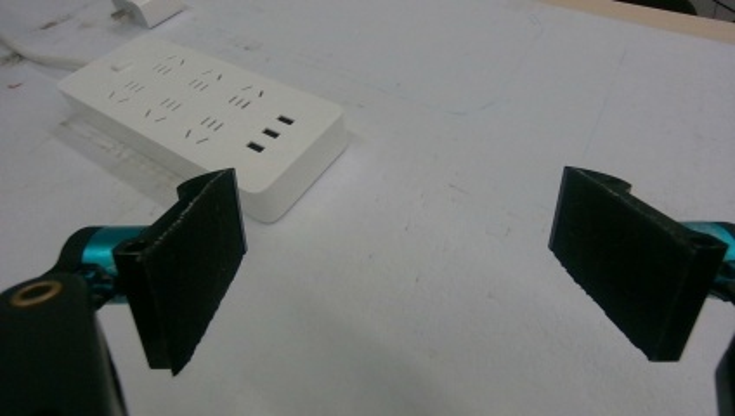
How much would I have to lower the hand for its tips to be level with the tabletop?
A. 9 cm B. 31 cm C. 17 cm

A. 9 cm

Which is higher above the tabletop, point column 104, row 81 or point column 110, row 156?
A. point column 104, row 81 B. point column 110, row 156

A. point column 104, row 81

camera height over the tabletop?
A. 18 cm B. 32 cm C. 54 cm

A. 18 cm

